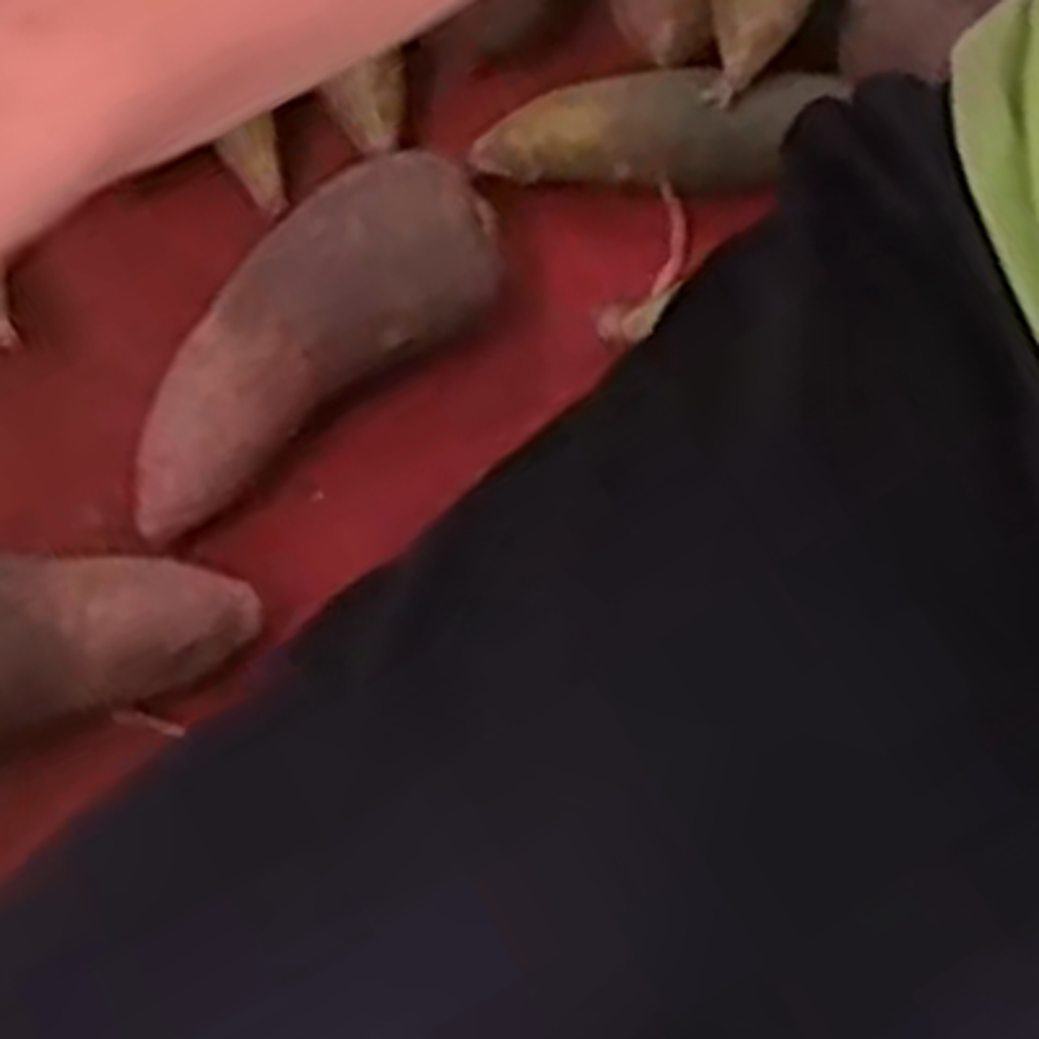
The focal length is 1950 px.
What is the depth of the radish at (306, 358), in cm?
78.5
